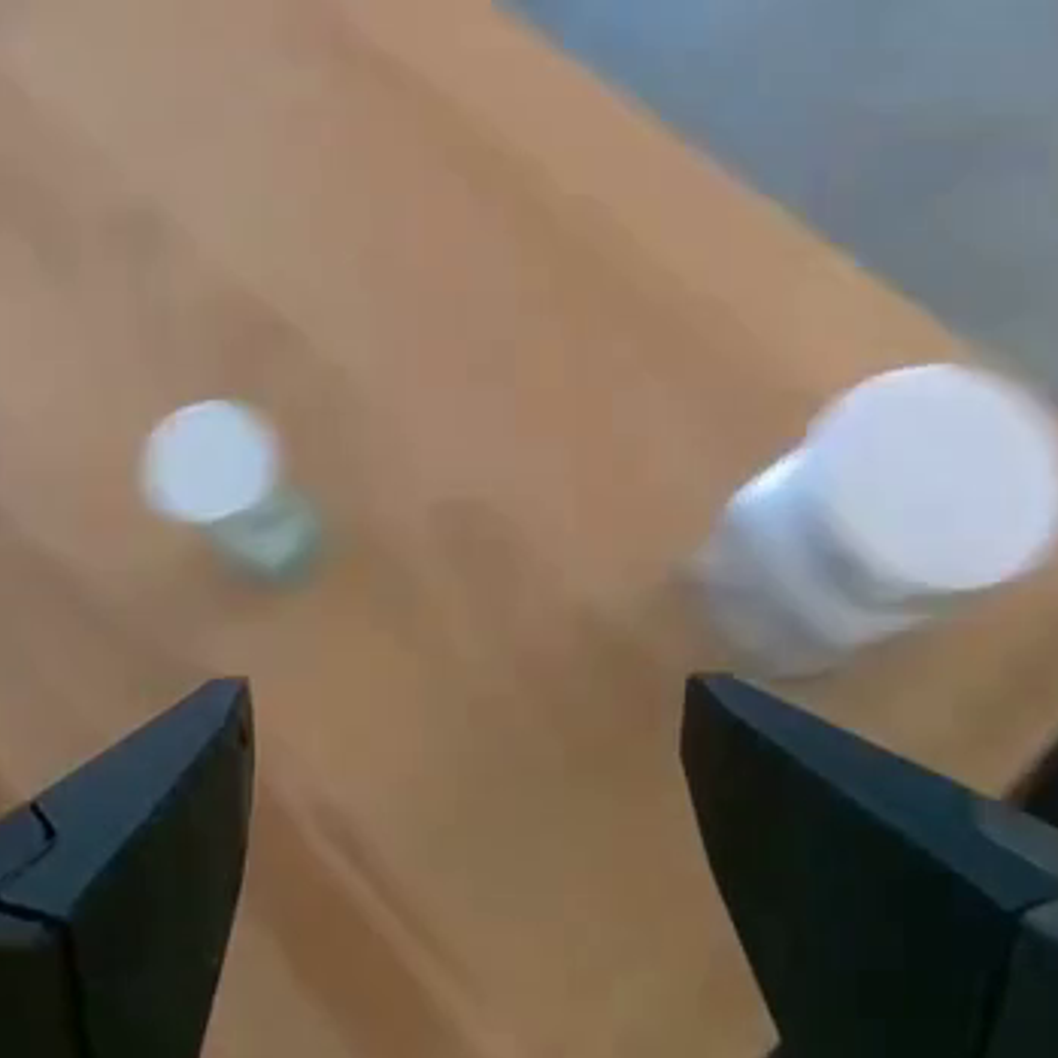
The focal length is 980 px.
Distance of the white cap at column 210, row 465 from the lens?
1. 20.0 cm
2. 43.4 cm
1
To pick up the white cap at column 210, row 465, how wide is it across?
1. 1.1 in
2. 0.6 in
1
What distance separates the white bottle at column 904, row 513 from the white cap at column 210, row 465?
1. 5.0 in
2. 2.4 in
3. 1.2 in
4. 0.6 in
1
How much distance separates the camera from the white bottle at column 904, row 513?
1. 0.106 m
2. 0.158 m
2
